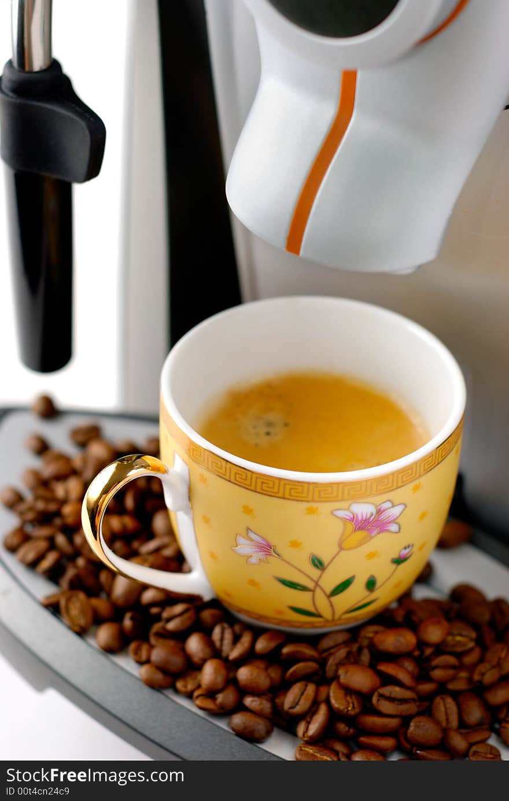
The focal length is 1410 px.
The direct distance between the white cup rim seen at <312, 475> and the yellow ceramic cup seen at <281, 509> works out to 1.1 cm.
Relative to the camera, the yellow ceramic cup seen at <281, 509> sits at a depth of 31.6 cm.
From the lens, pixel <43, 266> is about 34.5 cm away.
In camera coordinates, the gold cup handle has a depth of 33.1 cm.
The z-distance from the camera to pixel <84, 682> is 34.5 cm.
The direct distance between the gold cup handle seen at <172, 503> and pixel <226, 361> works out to 5.4 cm.
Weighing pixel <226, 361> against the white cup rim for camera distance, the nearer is the white cup rim.
